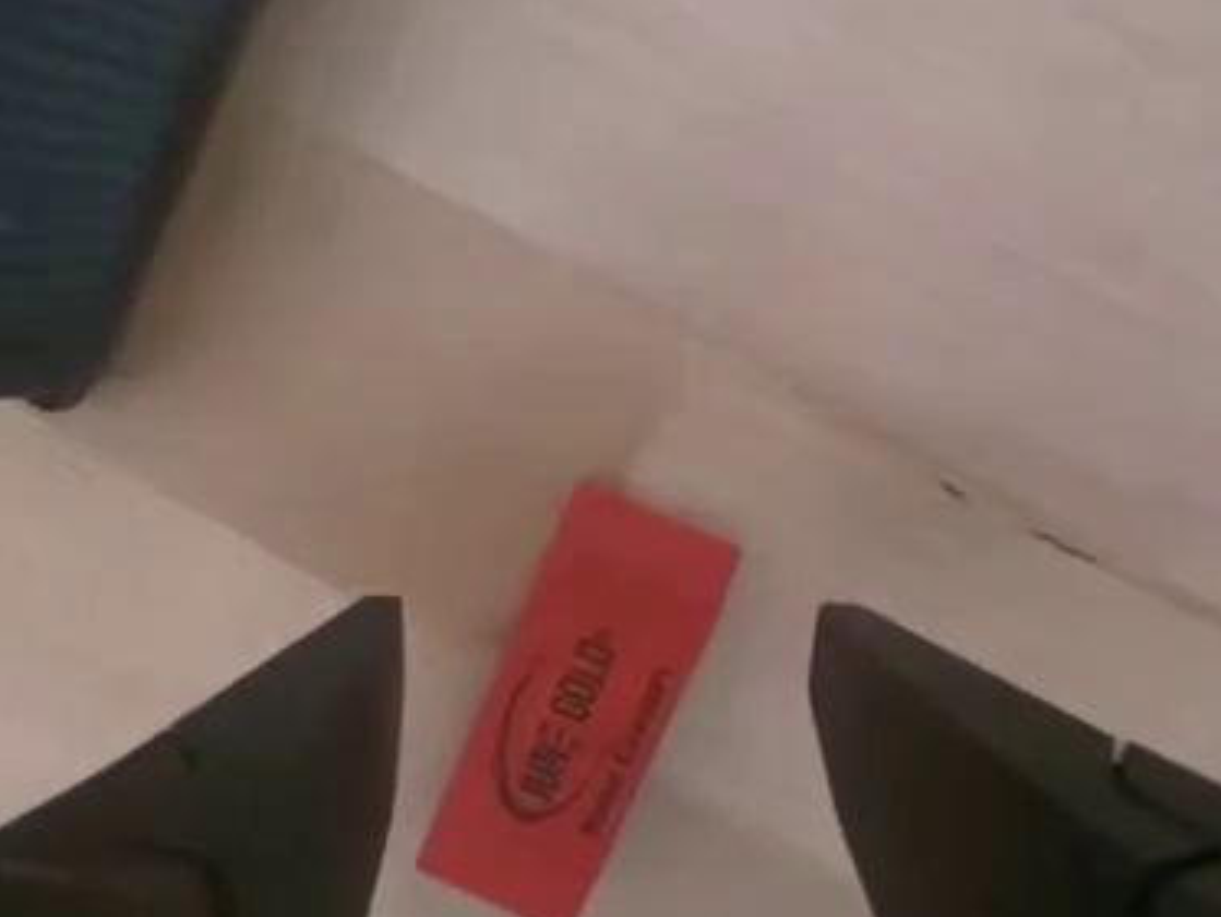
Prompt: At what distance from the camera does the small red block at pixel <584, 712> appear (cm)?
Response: roughly 11.8 cm

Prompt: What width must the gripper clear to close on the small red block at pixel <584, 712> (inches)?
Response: roughly 0.8 in

